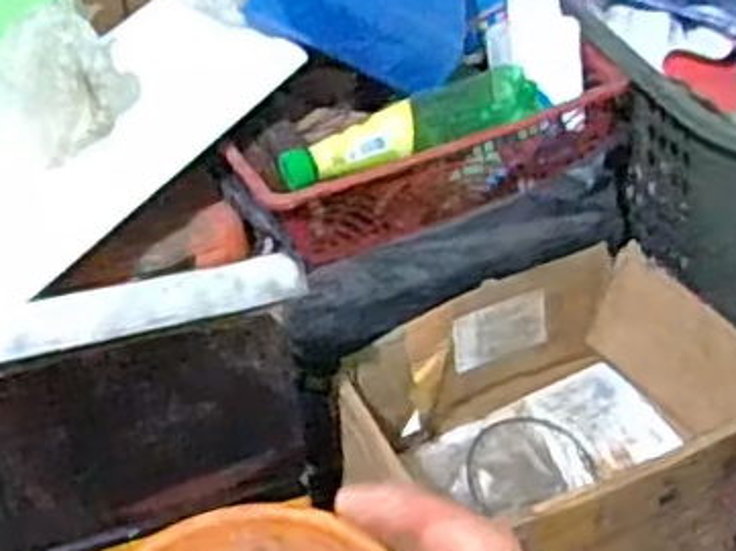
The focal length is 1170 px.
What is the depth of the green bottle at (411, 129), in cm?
95.3
